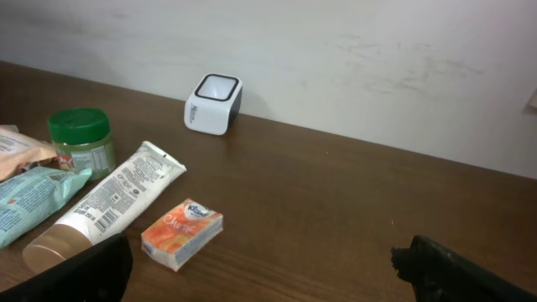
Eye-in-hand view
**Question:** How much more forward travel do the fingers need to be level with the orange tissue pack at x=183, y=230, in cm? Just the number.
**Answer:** 15.2

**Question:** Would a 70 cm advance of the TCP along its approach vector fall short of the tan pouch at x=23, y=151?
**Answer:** no

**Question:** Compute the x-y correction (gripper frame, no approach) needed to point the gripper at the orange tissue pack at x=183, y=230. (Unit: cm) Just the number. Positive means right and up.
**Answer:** -8.8, -12.4

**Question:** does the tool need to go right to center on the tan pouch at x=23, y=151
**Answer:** no

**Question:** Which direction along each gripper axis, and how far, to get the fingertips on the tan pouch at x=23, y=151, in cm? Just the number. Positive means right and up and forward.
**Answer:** -34.0, -8.6, 26.6

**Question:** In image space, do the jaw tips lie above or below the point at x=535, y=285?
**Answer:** above

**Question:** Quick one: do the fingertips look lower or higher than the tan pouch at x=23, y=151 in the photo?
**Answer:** lower

